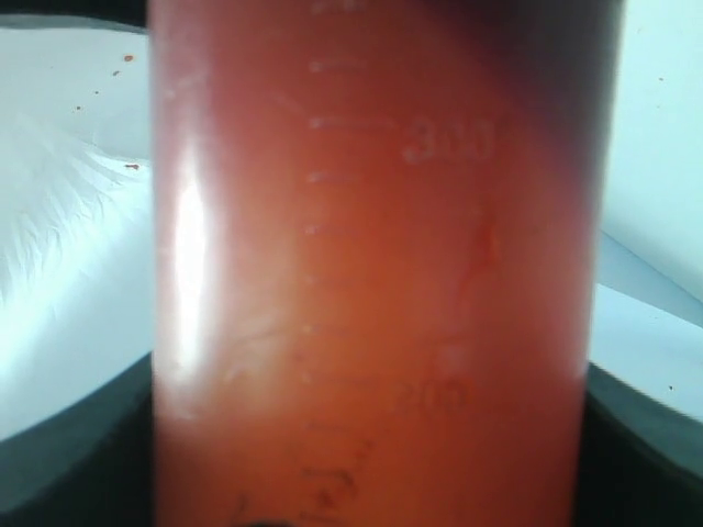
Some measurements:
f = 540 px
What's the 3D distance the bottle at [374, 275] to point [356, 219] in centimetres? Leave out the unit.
0.7
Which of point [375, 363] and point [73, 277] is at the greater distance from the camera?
point [73, 277]
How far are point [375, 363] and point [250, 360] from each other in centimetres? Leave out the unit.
1.6
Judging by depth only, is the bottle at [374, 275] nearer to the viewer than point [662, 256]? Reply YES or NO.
YES
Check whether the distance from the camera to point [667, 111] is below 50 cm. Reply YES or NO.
YES
